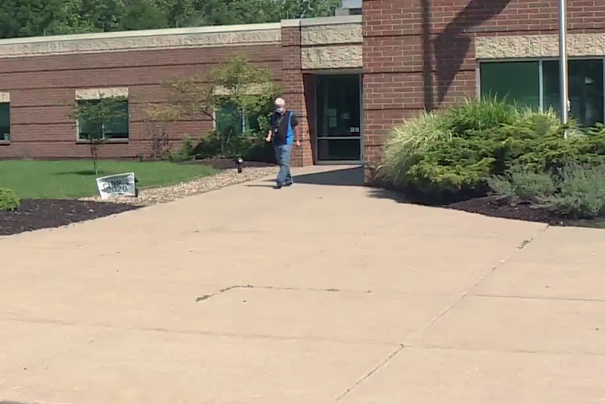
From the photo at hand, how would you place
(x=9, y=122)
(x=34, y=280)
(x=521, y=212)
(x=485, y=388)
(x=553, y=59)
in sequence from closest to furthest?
(x=485, y=388) → (x=34, y=280) → (x=521, y=212) → (x=553, y=59) → (x=9, y=122)

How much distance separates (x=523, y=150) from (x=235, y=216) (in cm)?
445

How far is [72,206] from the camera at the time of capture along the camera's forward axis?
55.2 feet

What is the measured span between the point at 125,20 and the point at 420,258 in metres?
48.3

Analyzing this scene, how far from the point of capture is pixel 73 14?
60.8m

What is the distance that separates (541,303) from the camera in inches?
344

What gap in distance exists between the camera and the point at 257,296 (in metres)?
9.33

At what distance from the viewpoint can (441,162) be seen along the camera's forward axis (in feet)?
52.1

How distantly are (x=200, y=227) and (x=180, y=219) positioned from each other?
3.23 ft

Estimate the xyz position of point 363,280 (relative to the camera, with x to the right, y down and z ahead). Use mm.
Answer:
(599, 765, 10028)

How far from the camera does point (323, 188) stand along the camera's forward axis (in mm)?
18931

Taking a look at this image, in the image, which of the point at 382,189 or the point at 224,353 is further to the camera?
the point at 382,189

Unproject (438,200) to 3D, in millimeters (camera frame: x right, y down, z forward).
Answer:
(2135, -19, 16030)

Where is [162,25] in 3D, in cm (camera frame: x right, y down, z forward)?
(-773, -972, 5658)

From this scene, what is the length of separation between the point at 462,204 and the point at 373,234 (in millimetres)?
2888

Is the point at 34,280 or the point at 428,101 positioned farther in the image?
the point at 428,101

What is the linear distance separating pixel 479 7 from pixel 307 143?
1016 centimetres

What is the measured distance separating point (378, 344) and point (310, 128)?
20.2 metres

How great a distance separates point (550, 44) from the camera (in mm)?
17611

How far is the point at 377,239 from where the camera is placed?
12.6 meters

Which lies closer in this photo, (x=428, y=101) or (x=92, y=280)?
(x=92, y=280)

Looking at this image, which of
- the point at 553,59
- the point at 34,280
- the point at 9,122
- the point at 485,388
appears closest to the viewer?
the point at 485,388

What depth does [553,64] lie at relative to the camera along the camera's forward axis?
17916 millimetres
